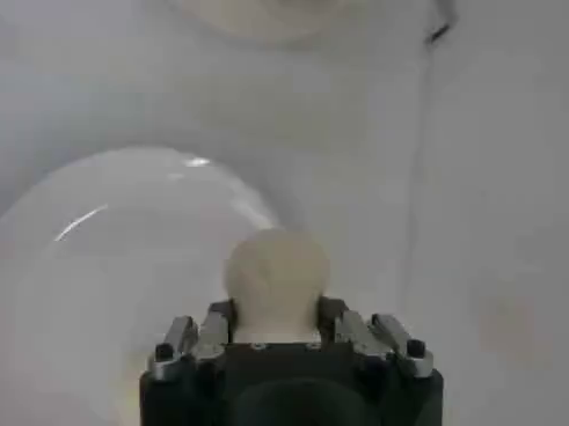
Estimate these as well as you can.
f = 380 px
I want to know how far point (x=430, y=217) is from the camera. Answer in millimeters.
Point (x=430, y=217) sits about 482 mm away.
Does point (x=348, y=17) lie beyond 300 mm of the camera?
Yes
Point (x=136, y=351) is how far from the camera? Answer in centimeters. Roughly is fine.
Roughly 34 cm from the viewpoint.
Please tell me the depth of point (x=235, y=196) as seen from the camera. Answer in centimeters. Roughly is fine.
Close to 38 cm.
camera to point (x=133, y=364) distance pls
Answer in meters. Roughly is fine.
0.34 m or so.
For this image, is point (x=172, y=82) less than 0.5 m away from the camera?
Yes
